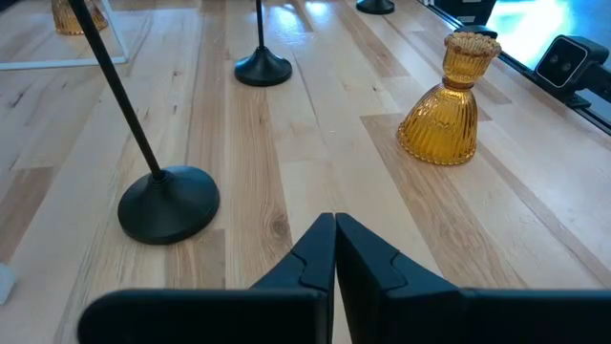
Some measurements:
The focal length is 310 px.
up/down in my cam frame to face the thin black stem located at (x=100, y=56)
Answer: up
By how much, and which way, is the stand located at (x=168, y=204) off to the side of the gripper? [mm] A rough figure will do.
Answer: left: 106
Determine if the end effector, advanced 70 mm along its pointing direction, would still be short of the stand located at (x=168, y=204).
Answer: Yes.
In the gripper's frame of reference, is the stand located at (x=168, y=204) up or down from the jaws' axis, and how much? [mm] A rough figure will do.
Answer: down: 36
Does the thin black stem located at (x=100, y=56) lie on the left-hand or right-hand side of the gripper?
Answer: left
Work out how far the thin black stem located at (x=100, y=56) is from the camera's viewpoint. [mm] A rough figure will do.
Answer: 149
